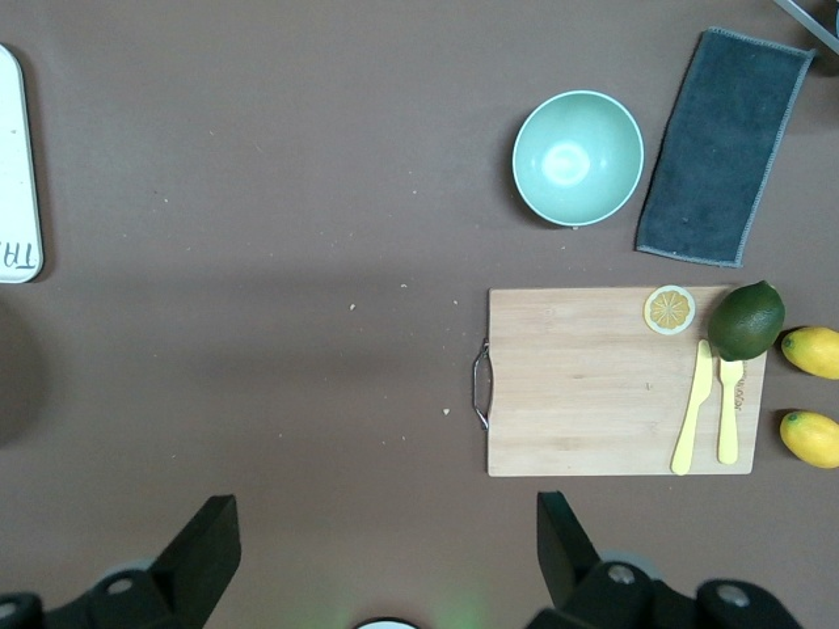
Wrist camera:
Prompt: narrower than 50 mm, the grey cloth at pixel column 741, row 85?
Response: No

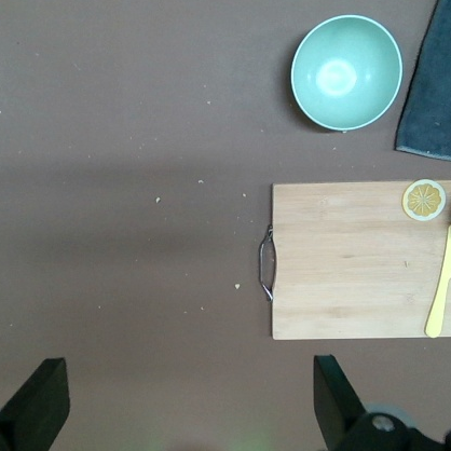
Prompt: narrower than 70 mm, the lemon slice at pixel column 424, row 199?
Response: Yes

